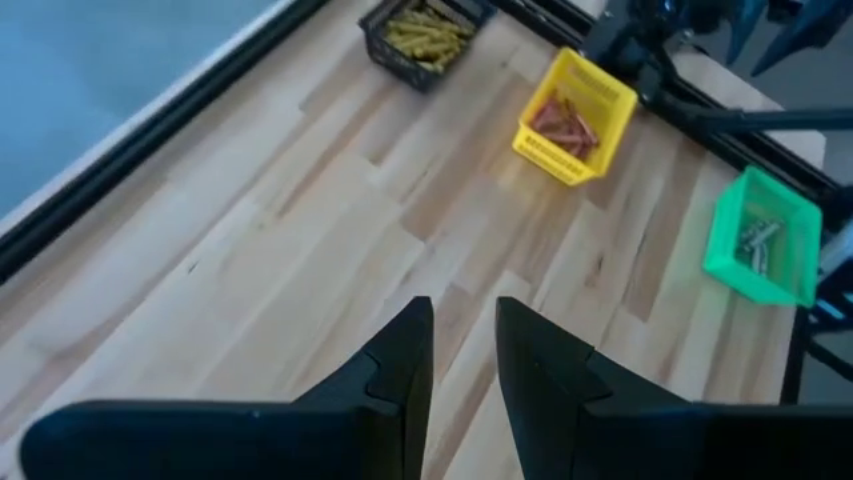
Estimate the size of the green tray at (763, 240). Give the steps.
Actual size ~ 16.0 cm
Edges: (753, 301), (779, 182)
Size in the image = sqrt((779 - 753)**2 + (301 - 182)**2) = 122 px
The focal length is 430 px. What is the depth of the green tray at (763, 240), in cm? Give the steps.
Depth = focal length * actual size / size in the image = 430 * 16.0 / 122 = 56.4 cm
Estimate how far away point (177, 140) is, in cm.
43.6
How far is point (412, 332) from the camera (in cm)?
8.1
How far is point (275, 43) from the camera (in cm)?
50.1
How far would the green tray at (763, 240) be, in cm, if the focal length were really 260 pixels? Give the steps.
Depth = focal length * actual size / size in the image = 260 * 16.0 / 122 = 34.1 cm
